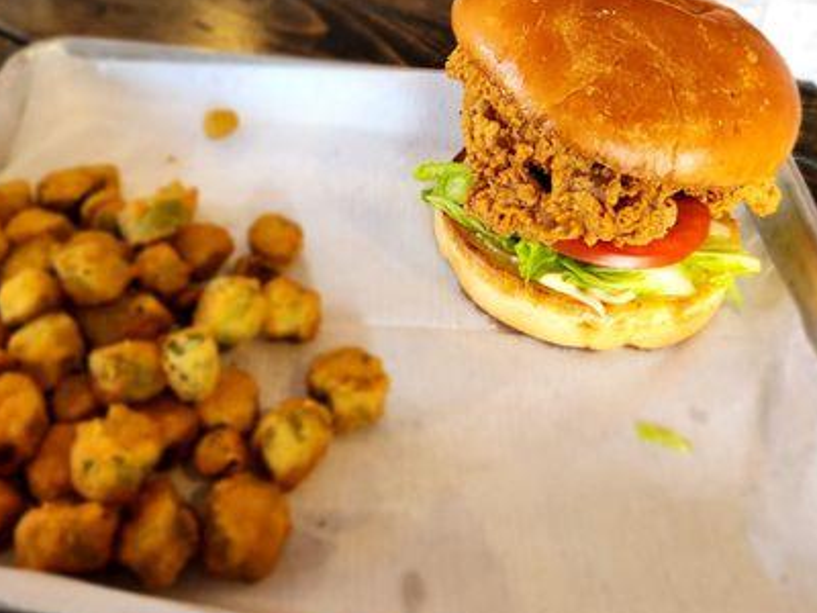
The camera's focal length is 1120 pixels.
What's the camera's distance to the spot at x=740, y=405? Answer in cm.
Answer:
35.8 cm
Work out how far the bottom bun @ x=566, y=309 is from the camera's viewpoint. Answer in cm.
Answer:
36.4 cm
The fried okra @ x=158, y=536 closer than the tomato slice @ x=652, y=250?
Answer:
Yes
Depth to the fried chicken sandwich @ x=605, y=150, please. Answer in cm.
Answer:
33.7 cm
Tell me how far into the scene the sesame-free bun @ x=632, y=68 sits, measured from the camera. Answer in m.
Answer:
0.335 m
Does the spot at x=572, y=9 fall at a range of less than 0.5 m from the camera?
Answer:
Yes
